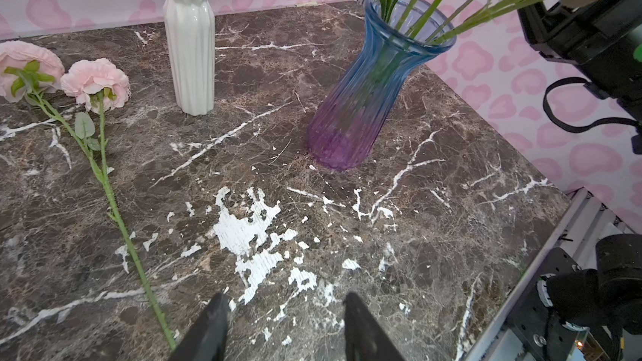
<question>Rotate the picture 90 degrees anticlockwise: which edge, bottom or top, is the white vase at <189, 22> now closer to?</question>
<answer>bottom</answer>
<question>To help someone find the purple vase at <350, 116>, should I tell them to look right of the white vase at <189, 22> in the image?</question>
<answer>yes</answer>
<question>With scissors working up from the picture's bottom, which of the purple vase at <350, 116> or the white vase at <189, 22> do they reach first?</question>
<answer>the purple vase</answer>
